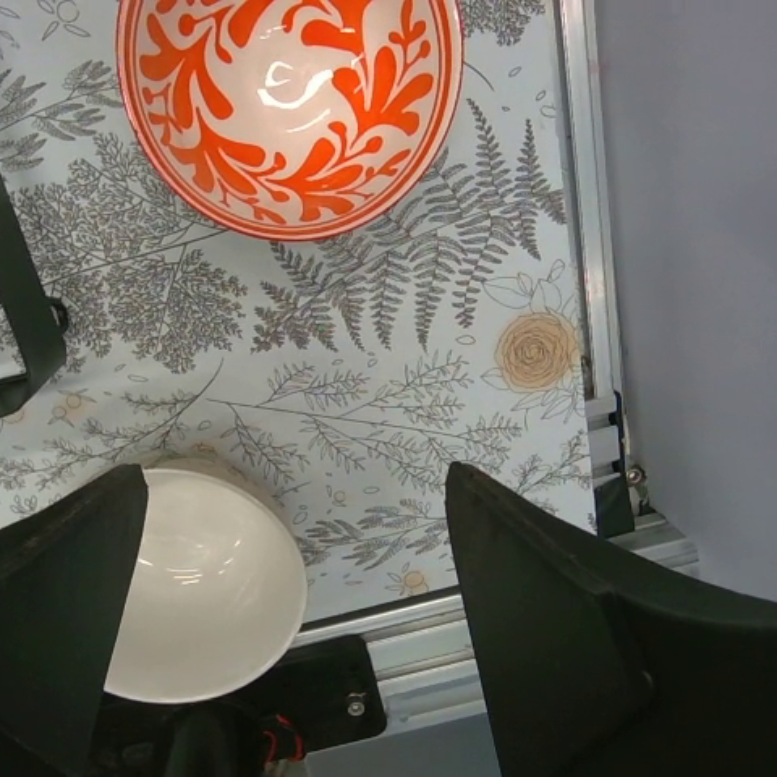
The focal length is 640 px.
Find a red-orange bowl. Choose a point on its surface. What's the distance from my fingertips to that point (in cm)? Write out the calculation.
Where the fingertips would meet: pixel (294, 477), depth: about 14.9 cm
Red-orange bowl: pixel (288, 89), depth: about 25.2 cm
Ahead = object depth - fingertip depth = 25.2 - 14.9 = 10.3 cm
Right of the fingertips: about -0.3 cm
Down from the fingertips: about -14.1 cm
Distance = sqrt(ahead^2 + right^2 + down^2) = sqrt(10.3^2 + (-0.3)^2 + (-14.1)^2) = 17.5 cm
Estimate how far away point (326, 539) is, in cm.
33.7
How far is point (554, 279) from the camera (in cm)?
29.9
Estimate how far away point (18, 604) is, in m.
0.084
